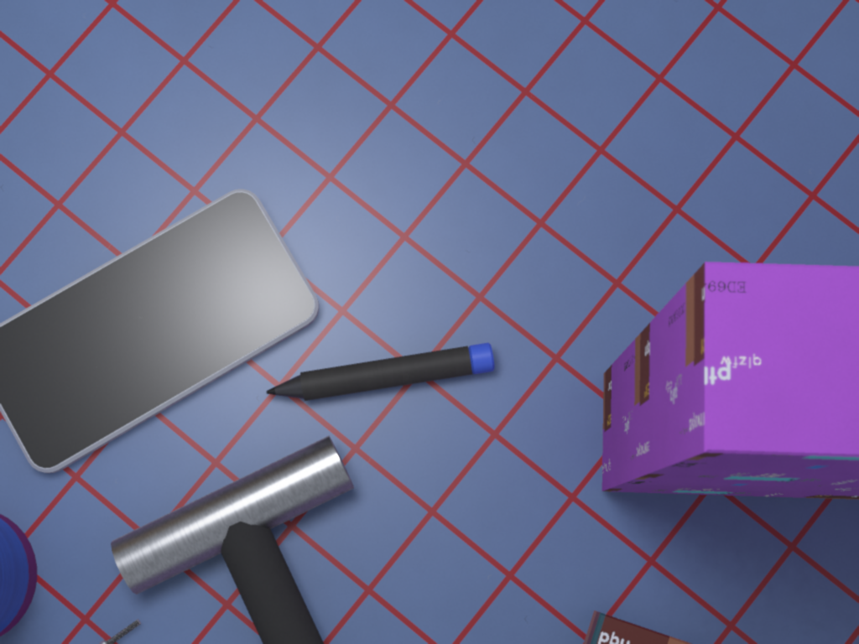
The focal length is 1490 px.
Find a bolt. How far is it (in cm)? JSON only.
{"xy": [122, 633], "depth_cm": 68.5}
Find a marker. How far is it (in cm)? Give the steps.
Location: (388, 372)
Opposite edges: (266, 392), (492, 356)
Size in the image = sqrt((492 - 266)^2 + (392 - 356)^2) = 229 px
Physical size ≈ 10.7 cm
Depth = focal length * physical size / size in the image = 1490 * 10.7 / 229 = 69.6 cm
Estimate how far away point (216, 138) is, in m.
0.725
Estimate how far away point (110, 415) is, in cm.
69.6
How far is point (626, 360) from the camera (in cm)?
61.8
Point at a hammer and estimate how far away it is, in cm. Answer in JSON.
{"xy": [242, 538], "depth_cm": 67.0}
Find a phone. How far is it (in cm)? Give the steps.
Location: (148, 329)
Opposite edges: (105, 263), (183, 398)
Size in the image = sqrt((183 - 105)^2 + (398 - 263)^2) = 156 px
Physical size ≈ 7.5 cm
Depth = focal length * physical size / size in the image = 1490 * 7.5 / 156 = 71.6 cm
